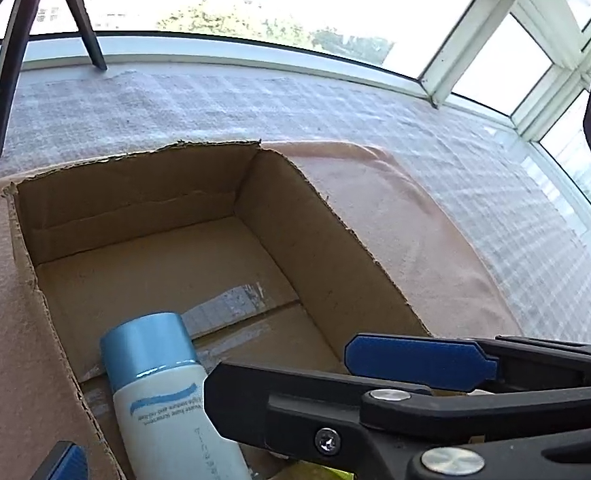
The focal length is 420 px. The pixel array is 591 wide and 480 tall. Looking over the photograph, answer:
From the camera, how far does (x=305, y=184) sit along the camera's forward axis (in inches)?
10.25

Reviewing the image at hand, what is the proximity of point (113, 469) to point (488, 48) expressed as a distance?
3.734ft

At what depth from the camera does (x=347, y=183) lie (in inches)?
16.57

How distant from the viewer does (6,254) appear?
0.204 meters

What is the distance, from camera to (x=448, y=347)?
0.456ft

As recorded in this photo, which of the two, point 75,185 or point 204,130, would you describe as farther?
point 204,130

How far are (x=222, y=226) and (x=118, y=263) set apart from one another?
81 mm

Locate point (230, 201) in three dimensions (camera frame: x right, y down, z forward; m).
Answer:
(-0.044, -0.027, 0.289)

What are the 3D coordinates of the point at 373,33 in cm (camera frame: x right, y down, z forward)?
(14.9, -37.5, 68.3)

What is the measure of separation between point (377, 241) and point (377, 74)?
49.8 cm

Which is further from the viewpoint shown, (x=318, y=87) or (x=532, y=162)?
(x=532, y=162)

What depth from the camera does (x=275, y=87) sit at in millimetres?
526

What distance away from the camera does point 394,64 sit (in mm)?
784

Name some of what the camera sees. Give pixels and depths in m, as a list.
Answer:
- white sunscreen bottle (196, 468): 0.144 m
- open cardboard box (292, 209): 0.270 m
- black tripod (20, 26): 0.225 m

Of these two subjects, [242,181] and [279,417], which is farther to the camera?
[242,181]

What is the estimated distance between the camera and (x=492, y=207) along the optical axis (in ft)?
2.028

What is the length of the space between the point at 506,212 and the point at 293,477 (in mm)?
605

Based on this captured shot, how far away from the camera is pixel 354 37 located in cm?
66.8
